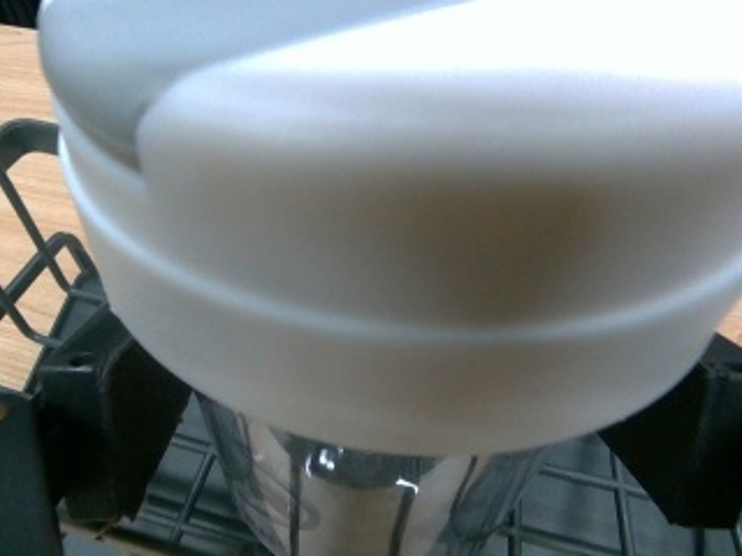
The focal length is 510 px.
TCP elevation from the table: 9.1 cm.
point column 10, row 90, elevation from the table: 0.0 cm.
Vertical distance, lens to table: 18.0 cm.
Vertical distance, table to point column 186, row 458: 1.5 cm.
